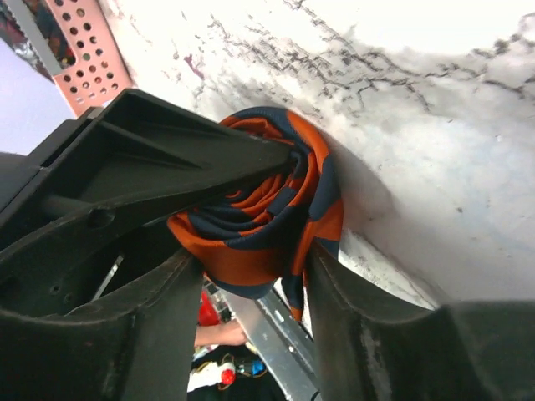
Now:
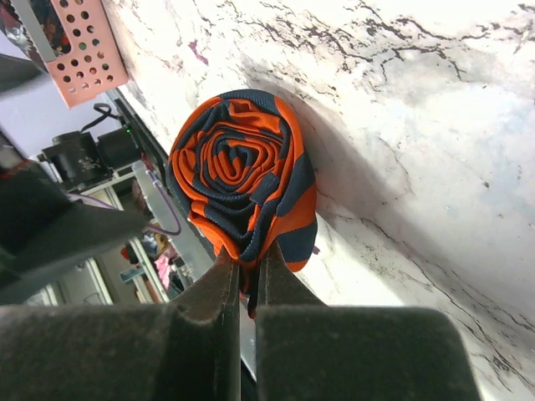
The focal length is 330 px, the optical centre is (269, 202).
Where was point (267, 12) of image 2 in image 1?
[253, 36]
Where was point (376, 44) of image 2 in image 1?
[352, 73]
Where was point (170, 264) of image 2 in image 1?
hidden
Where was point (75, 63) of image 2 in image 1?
[81, 74]
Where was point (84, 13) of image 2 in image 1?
[86, 25]
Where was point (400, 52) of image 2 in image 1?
[374, 82]
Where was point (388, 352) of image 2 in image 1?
on the gripper
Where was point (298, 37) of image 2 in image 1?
[282, 60]
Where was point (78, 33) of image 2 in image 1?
[81, 45]
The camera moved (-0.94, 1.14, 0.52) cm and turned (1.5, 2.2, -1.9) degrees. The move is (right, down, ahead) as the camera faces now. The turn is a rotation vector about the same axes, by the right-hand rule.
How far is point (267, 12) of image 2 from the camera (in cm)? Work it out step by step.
In image 1: (253, 36)
Lens distortion: small
Without the rotation = (253, 36) rotated by (-1.5, -2.2, 1.9) degrees = (246, 46)
Disparity in y = 46 - 12 = 34 px
Pixels from centre = 46 - 202 = -156 px
Depth = (focal length * move down - pixels from centre * move ahead) / disparity = (330 * 1.14 - (-156) * 0.52) / 34 = (376.2 - (-81.12)) / 34 = 457.32 / 34 = 13.5 cm
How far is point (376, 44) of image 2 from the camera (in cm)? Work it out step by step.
In image 1: (352, 73)
Lens distortion: small
Without the rotation = (352, 73) rotated by (-1.5, -2.2, 1.9) degrees = (342, 87)
Disparity in y = 87 - 44 = 43 px
Pixels from centre = 87 - 202 = -115 px
Depth = (focal length * move down - pixels from centre * move ahead) / disparity = (330 * 1.14 - (-115) * 0.52) / 43 = (376.2 - (-59.8)) / 43 = 436 / 43 = 10.1 cm
